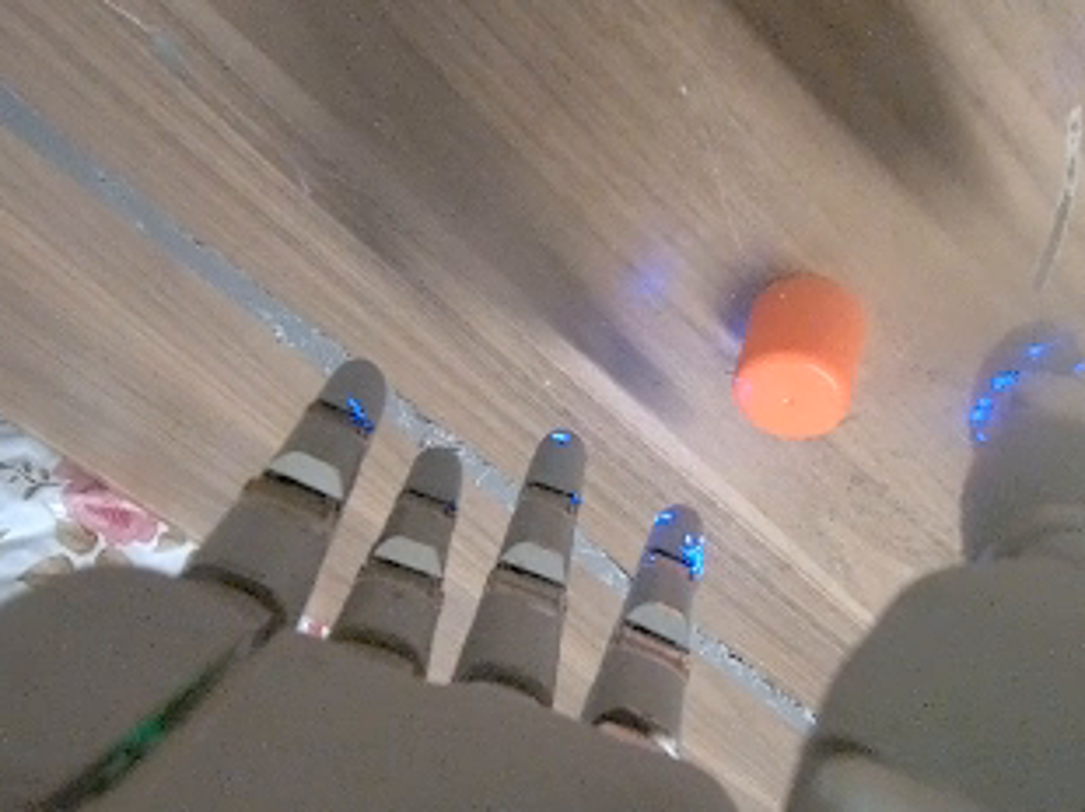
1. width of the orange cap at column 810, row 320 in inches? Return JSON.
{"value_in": 0.9}
